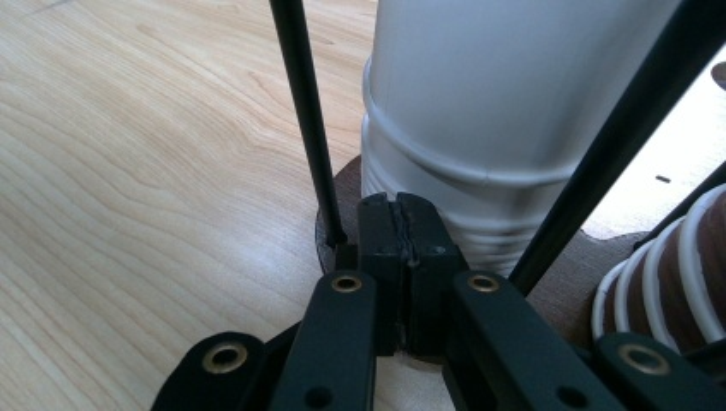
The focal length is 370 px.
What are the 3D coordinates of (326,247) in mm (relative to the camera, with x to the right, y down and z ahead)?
(-14, 17, 146)

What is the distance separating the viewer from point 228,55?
0.837ft

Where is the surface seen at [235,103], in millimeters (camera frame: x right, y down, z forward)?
(-76, -61, 223)

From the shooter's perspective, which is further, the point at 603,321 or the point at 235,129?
the point at 235,129

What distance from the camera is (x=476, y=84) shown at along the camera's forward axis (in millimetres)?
65

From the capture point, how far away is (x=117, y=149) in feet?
0.658

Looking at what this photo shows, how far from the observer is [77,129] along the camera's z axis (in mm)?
211

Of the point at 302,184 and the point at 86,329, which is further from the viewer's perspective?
the point at 302,184

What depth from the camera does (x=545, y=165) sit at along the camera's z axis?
2.88 inches

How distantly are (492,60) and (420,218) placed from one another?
0.113 feet

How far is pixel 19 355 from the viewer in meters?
0.136

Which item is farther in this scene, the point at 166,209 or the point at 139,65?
the point at 139,65

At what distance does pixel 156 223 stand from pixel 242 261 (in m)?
0.048

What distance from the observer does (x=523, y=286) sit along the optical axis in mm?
81

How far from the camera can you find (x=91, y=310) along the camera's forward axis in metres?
0.146

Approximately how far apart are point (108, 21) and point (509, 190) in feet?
1.115

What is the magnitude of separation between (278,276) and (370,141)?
82mm

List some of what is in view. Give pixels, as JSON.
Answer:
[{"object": "black wire holder", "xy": [303, 112]}]
